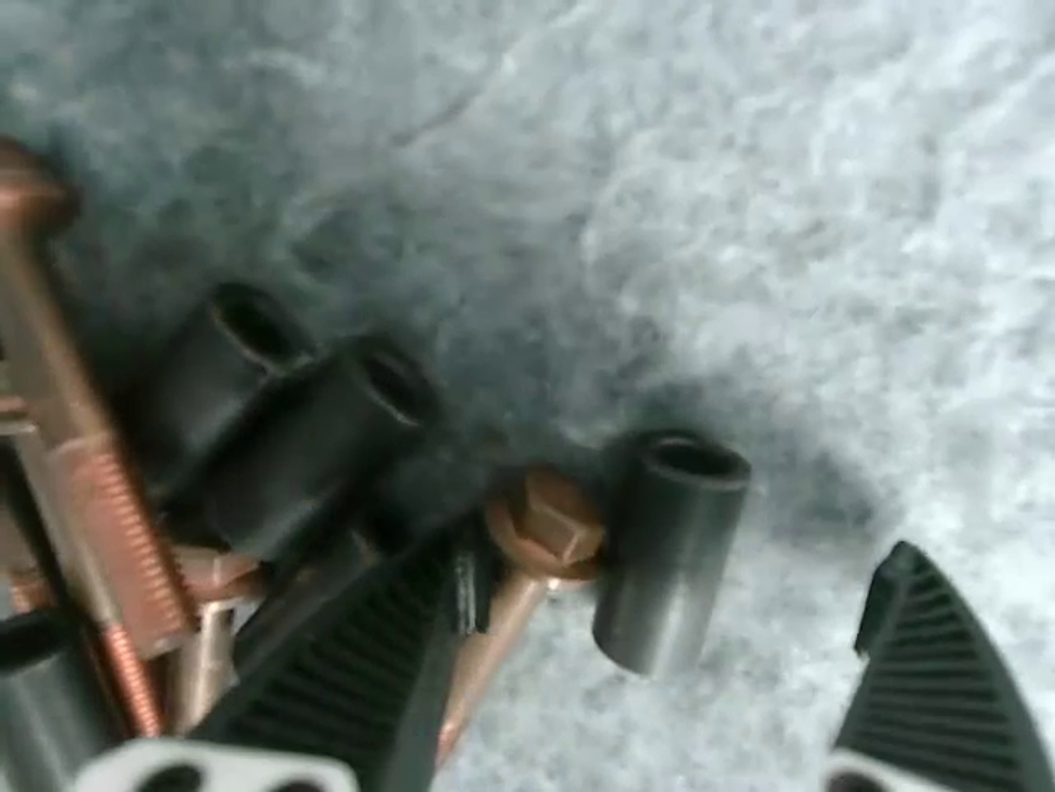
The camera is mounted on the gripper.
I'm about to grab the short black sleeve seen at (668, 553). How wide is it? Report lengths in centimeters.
Roughly 1.7 cm.

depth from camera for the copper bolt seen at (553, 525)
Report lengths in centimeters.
Roughly 10.8 cm.

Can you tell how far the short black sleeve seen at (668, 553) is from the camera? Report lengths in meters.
Roughly 0.105 m.

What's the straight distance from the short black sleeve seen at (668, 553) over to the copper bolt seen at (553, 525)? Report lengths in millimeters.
Roughly 17 mm.

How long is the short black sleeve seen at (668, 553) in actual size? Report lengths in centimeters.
Roughly 3.6 cm.

